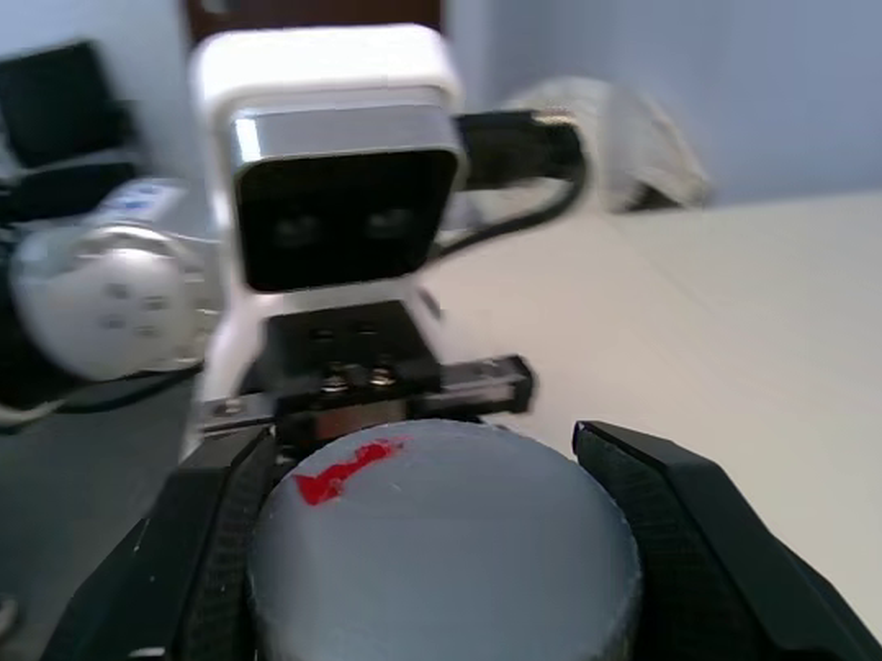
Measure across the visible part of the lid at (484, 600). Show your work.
Real size ≈ 4.4 cm
Edge pixels: (251, 600), (640, 600)
Size in pixels = 640 - 251 = 389 px
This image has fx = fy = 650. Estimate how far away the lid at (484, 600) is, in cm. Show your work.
Distance = focal length × real size / size in pixels = 650 × 4.4 / 389 = 7.4 cm
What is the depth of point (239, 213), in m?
0.119
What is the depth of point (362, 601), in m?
0.071
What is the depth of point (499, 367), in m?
0.151
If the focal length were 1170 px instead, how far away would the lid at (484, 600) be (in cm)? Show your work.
Distance = focal length × real size / size in pixels = 1170 × 4.4 / 389 = 13.2 cm
